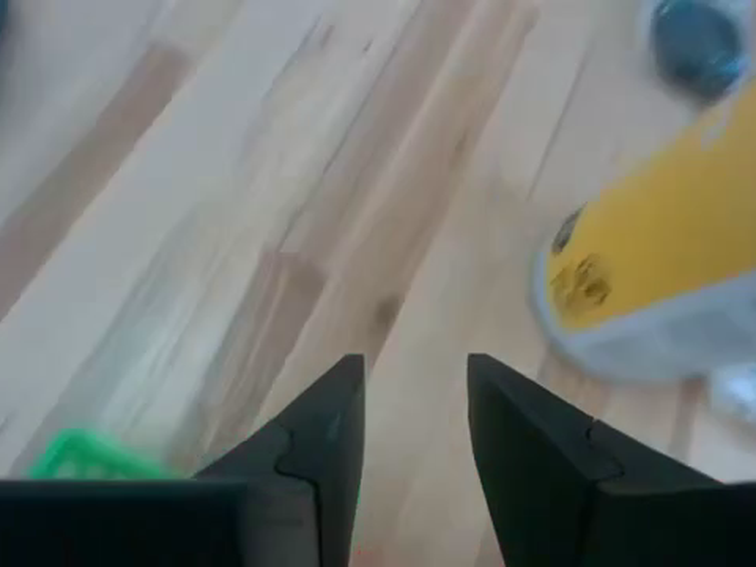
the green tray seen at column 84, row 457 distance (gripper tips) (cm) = 16
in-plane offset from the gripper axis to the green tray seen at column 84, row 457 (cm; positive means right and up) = [-12, -7]
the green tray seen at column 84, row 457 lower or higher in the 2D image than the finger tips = lower
